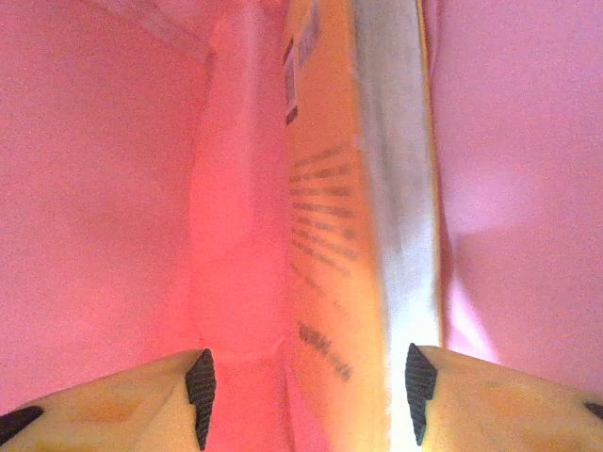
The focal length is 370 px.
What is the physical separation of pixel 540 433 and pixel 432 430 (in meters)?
0.023

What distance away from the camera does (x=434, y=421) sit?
0.074 metres

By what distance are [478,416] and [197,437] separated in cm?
5.8

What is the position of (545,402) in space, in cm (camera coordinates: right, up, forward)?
(4.1, -2.9, 6.2)

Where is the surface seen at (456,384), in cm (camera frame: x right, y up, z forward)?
(2.9, -2.9, 6.8)

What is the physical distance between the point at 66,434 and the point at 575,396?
0.083 m

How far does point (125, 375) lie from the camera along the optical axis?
75 millimetres

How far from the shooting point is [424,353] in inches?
3.20

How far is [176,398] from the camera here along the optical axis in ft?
0.228

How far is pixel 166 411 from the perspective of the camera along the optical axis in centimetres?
6.5

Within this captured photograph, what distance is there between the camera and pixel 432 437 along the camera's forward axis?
7.5cm

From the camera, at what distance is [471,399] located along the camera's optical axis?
6.3 centimetres

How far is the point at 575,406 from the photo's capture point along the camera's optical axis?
0.060 metres
